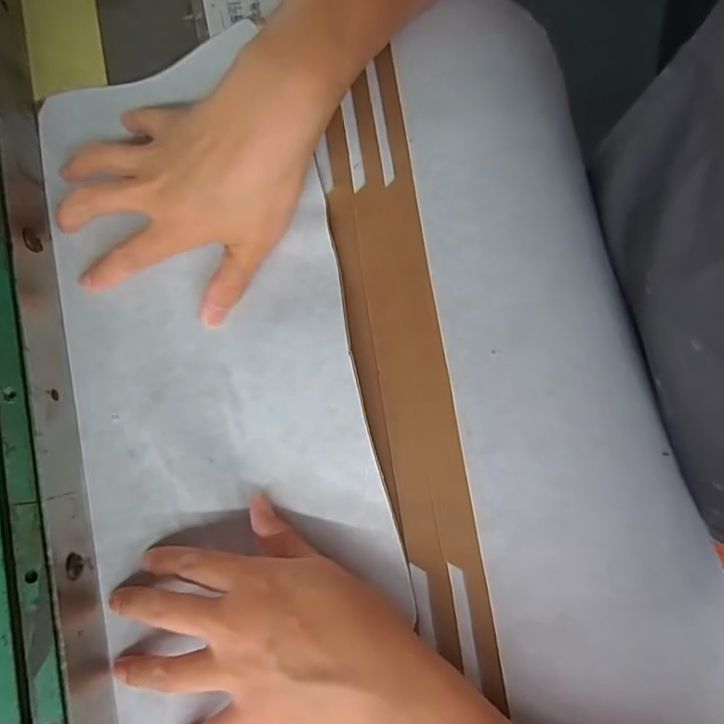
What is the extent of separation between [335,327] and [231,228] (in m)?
0.08

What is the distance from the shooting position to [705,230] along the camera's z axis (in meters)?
0.22

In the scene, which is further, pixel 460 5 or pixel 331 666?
pixel 460 5

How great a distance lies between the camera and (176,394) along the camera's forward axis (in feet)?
1.02

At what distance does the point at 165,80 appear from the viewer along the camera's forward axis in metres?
0.35

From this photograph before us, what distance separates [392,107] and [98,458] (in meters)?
0.26

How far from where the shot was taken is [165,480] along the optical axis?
30.0cm

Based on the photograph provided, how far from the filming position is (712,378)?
24.0 cm

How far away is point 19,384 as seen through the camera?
274mm

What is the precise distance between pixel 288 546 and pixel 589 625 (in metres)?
0.15

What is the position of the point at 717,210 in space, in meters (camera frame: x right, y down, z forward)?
(0.135, -0.057, 0.213)

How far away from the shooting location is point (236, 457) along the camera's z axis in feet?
0.99

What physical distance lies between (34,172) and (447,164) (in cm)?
25.1

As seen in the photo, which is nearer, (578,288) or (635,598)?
(635,598)

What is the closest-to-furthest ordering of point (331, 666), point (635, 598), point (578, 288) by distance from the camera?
point (331, 666) → point (635, 598) → point (578, 288)

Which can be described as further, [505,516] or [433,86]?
[433,86]

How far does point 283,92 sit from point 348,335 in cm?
11.9

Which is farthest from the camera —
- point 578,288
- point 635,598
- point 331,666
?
point 578,288

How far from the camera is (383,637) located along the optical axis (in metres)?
0.23

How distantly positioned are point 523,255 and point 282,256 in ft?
0.44

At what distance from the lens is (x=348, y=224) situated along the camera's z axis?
0.30 meters

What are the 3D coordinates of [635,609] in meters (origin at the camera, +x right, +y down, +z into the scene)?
(0.132, 0.120, 0.259)

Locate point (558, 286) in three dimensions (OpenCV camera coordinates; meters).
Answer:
(0.106, -0.040, 0.298)
